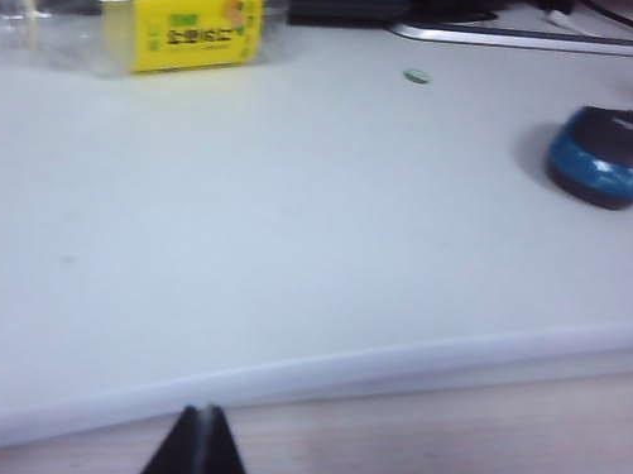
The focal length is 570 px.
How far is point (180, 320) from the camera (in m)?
0.214
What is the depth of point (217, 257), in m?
0.242
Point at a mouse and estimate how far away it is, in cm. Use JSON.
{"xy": [600, 157], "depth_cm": 30.1}
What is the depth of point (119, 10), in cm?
32.6
